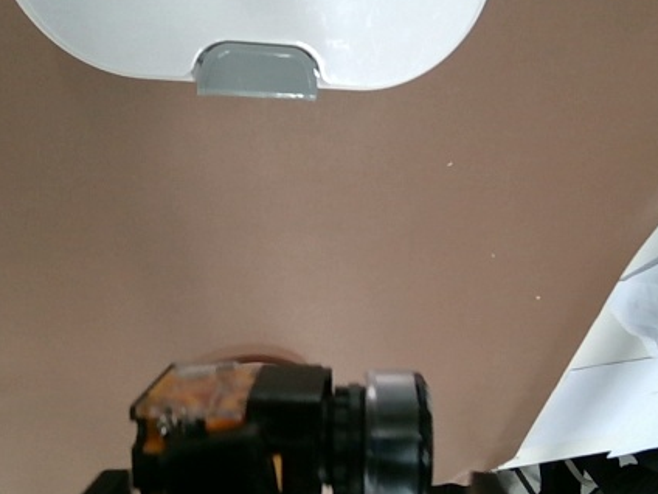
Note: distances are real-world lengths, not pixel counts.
The estimated distance from point [148, 196] to point [651, 160] is 52.3 centimetres.
The real-world distance between point [180, 176] and point [484, 465] is approximately 93.6 centimetres.
Between point [502, 160] and point [484, 465], the one closer to the camera is point [502, 160].
Judging by eye, point [401, 140] is 56.8 centimetres from the camera.
Point [651, 160] is at a depth of 64.6 centimetres.
